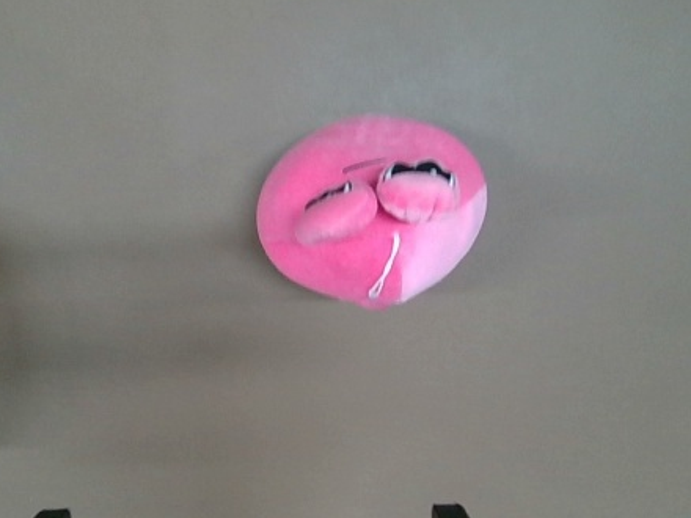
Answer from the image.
Can the camera see the toy right now? True or false? True
how far away is the spot at x=401, y=485 from the camera in this shot
Give it in inches. Tell me briefly. About 25.4 inches from the camera.
How distant is the spot at x=341, y=393 from the spot at x=531, y=160? Give it in inches. Answer in a sentence. It comes to 11.5 inches.
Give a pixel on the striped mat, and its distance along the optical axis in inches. I don't see the striped mat anywhere in the frame.
